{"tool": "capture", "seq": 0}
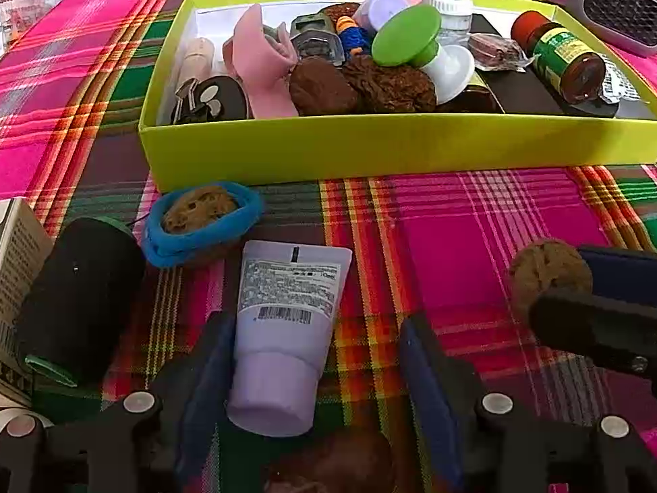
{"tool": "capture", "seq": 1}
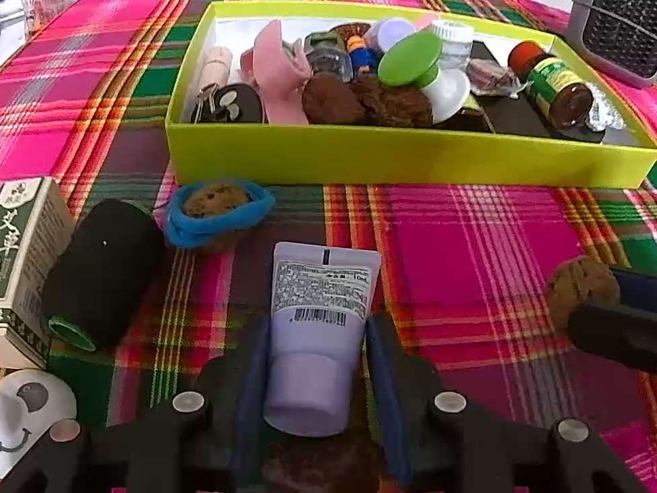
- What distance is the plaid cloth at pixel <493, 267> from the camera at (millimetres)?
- ~165 mm
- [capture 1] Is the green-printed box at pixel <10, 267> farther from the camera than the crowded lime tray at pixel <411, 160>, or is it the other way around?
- the crowded lime tray
